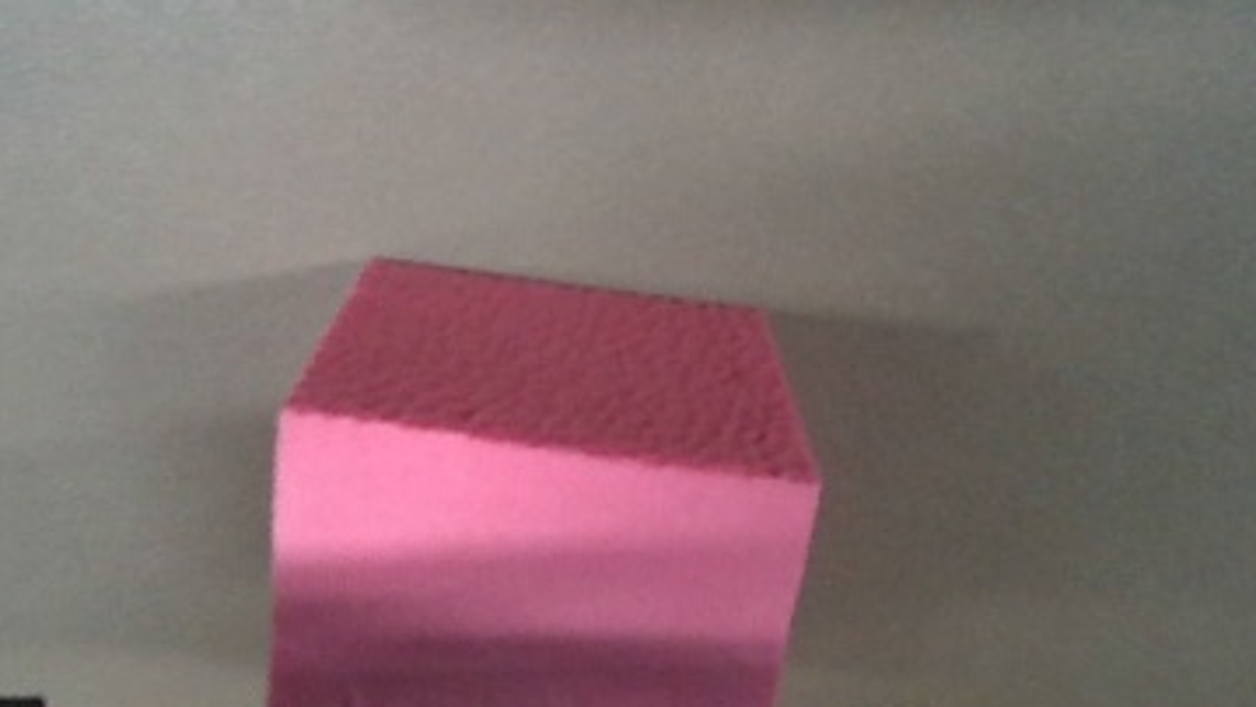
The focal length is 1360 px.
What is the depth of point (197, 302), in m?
0.21
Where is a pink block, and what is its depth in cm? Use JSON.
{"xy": [551, 488], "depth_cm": 14.9}
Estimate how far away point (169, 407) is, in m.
0.21
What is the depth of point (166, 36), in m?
0.20
